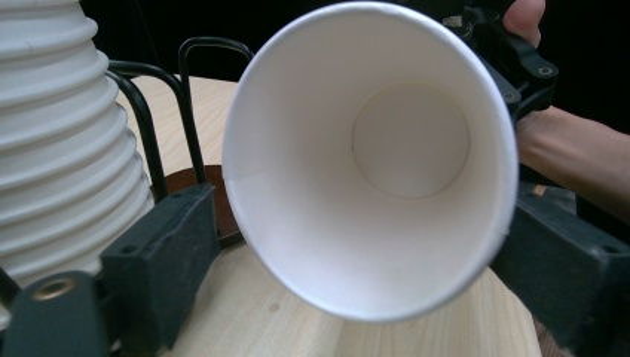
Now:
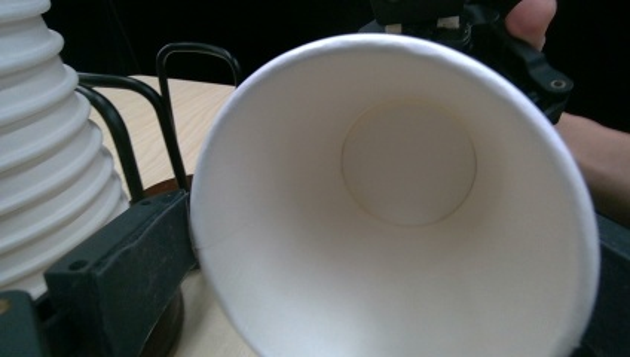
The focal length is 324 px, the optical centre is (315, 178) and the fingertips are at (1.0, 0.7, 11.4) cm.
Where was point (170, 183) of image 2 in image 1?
[187, 172]
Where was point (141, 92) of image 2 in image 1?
[163, 79]
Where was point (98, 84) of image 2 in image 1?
[125, 71]
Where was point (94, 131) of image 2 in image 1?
[120, 112]
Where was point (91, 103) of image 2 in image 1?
[119, 86]
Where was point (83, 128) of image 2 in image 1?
[111, 108]
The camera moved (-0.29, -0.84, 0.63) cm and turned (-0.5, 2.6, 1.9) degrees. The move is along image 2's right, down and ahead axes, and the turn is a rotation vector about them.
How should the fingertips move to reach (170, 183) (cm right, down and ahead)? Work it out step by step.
Same point in image 1: (187, 172)
Lens distortion: small
With the camera's turn undone = (187, 172) rotated by (0.5, -2.6, -1.9) degrees = (169, 174)
Shift in y = 174 - 183 = -9 px, too small to triangulate
Depth by eye ≈ 28.8 cm
Right of the camera = (x - centre x) · depth / focal length = (170 - 315) · 28.8 / 324 = -12.9 cm
Down from the camera = (y - centre y) · depth / focal length = (183 - 178) · 28.8 / 324 = 0.4 cm
From the fingertips = (right, down, depth) - fingertips = (-12.9, 0.4, 28.8) - (1.0, 0.7, 11.4) = (-13.9, -0.3, 17.4) cm
Between the fingers? no
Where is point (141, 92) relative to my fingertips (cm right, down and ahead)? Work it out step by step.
Same point in image 1: (163, 79)
Lens distortion: small, but the parallax is too slight for a reliable depth
Depth by eye ≈ 15.9 cm
Right of the camera = (x - centre x) · depth / focal length = (141 - 315) · 15.9 / 324 = -8.5 cm
Down from the camera = (y - centre y) · depth / focal length = (92 - 178) · 15.9 / 324 = -4.2 cm
From the fingertips = (right, down, depth) - fingertips = (-8.5, -4.2, 15.9) - (1.0, 0.7, 11.4) = (-9.5, -4.9, 4.5) cm
Between the fingers? no
